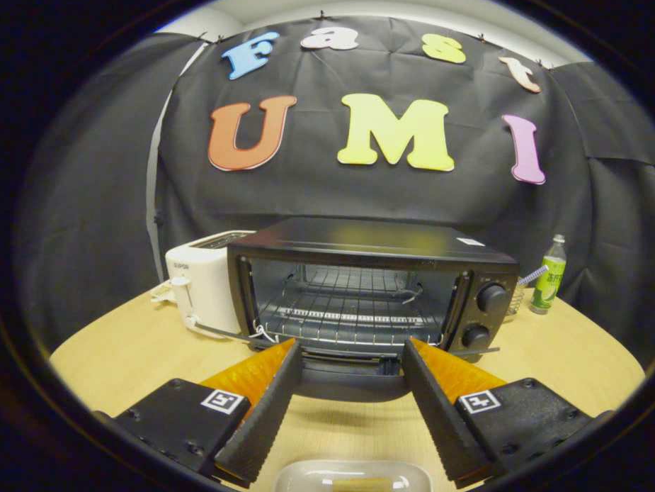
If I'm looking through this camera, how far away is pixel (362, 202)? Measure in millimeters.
579
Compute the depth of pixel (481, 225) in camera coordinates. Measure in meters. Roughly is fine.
0.54
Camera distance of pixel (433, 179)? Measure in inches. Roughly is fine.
21
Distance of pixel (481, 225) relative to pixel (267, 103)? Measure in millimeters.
779
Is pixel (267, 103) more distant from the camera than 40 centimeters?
Yes
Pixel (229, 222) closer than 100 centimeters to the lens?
Yes
